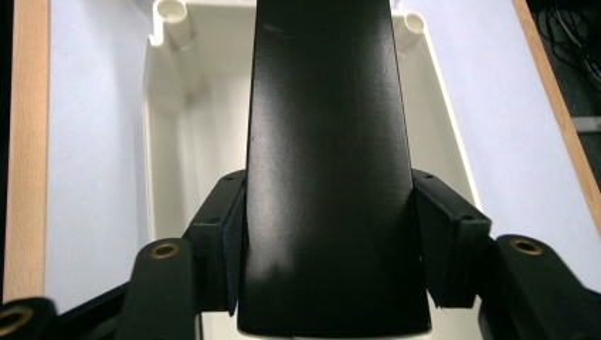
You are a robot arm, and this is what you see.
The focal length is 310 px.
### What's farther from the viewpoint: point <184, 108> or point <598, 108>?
point <598, 108>

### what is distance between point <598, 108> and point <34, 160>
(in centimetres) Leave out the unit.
200.6

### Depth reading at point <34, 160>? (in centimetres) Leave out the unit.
21.9

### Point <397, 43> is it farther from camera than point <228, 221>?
Yes

